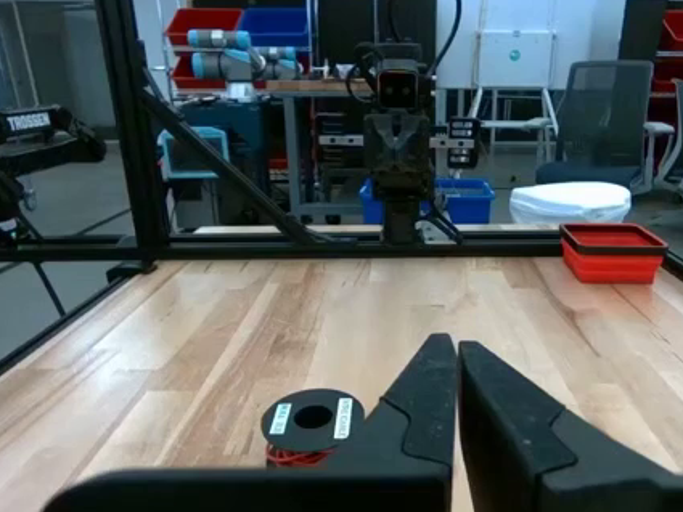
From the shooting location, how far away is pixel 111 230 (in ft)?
12.535

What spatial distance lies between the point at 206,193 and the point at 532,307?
243.5 cm

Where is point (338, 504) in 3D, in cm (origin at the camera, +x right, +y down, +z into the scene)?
(0.0, 1.6, 3.3)

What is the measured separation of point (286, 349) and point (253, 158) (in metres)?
2.170

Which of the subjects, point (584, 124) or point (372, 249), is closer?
point (372, 249)

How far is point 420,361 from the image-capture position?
8.8 cm

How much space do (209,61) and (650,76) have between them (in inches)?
89.16

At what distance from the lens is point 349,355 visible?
0.491m

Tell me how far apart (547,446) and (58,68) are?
19.604 feet

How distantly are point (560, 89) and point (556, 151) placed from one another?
6.728 feet

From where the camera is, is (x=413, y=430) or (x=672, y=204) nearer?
(x=413, y=430)

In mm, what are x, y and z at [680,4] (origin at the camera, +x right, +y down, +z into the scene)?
(3063, -2293, 4384)

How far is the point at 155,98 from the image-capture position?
0.726m

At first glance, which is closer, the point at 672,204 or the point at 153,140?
the point at 153,140

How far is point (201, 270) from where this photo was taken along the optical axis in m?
0.740

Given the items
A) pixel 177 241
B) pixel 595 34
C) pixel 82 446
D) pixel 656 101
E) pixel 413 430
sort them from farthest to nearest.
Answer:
pixel 595 34 → pixel 656 101 → pixel 177 241 → pixel 82 446 → pixel 413 430

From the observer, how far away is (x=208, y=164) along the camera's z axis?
749 mm

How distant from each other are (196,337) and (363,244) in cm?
30.2

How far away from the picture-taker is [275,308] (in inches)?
23.72

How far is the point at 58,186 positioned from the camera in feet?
17.012

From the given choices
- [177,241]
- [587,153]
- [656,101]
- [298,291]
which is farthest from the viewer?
[656,101]

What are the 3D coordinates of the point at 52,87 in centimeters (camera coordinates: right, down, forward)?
(-264.3, -155.4, 519.6)

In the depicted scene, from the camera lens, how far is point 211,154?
2.435ft
